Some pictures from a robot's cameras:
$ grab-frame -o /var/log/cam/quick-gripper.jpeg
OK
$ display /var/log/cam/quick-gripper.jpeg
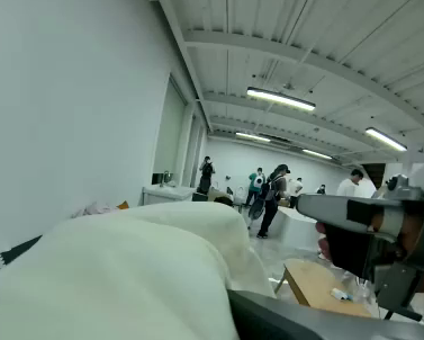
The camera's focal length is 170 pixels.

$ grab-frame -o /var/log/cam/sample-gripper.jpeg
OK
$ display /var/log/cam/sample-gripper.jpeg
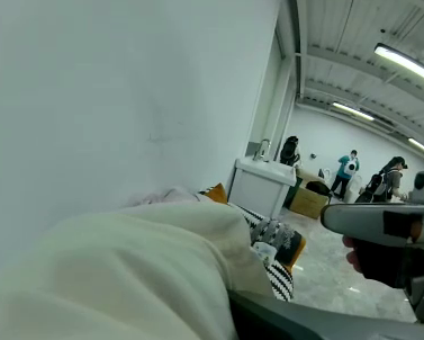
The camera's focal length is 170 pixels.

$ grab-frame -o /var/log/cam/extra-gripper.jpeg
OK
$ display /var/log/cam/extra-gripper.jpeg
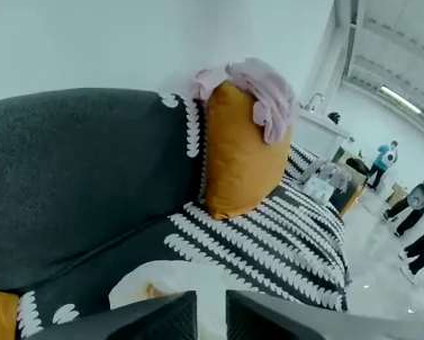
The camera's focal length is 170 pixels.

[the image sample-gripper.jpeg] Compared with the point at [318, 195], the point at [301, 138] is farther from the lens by 2.71 m.
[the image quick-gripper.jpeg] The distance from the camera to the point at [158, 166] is 2.87 m.
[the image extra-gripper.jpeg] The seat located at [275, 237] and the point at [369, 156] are 5.76 m apart.
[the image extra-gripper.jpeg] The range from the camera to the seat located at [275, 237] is 0.43 m.
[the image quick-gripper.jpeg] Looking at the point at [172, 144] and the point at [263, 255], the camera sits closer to the point at [263, 255].
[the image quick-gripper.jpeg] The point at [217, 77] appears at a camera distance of 3.15 m.
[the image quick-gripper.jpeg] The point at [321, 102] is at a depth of 3.02 m.
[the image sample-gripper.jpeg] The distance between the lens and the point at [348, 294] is 1.04 m.
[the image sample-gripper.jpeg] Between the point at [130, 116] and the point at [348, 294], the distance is 2.07 m.
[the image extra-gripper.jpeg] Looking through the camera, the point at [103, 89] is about 0.29 m away.
